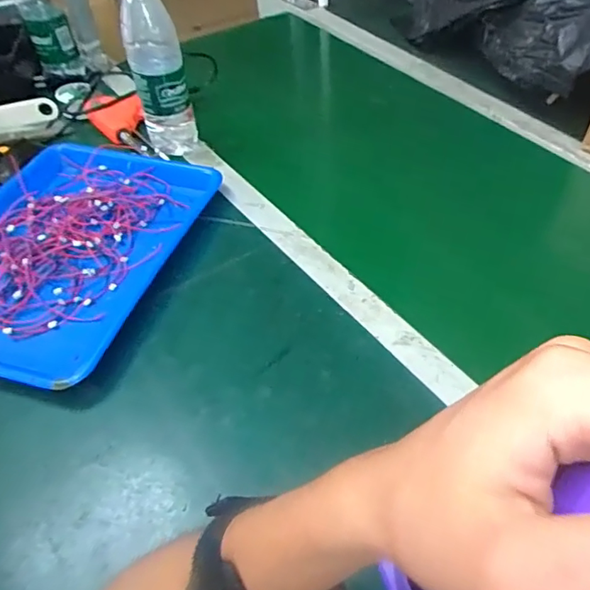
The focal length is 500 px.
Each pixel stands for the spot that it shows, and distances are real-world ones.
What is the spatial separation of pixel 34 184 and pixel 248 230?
11.07 inches

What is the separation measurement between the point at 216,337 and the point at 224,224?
0.568 feet

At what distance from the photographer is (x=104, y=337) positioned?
1.660ft

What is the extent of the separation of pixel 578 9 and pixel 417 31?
0.315 metres

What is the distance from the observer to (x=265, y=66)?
2.928ft

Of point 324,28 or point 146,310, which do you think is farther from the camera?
point 324,28

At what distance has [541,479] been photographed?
0.121 m

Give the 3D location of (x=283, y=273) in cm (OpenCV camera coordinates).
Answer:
(-0.9, -2.3, 57.7)

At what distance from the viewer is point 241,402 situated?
1.546ft

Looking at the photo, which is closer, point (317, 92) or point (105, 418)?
point (105, 418)

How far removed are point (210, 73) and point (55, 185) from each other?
1.010 ft

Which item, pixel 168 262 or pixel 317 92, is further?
pixel 317 92

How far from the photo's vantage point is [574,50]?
636mm

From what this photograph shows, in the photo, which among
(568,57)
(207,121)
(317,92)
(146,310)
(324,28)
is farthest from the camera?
(317,92)

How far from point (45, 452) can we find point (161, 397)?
100 mm

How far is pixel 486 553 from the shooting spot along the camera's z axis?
0.112m

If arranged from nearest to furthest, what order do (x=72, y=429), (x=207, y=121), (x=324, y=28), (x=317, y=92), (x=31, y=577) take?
(x=31, y=577), (x=72, y=429), (x=207, y=121), (x=324, y=28), (x=317, y=92)

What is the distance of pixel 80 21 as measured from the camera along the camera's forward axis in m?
0.890

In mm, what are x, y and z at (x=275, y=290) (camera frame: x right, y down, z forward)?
(-18, -4, 561)

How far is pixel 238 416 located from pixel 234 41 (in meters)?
0.657

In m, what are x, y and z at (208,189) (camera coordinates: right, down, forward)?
(-0.103, -0.131, 0.645)

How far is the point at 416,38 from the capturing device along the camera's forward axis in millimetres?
902

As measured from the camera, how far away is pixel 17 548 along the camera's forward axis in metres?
0.411
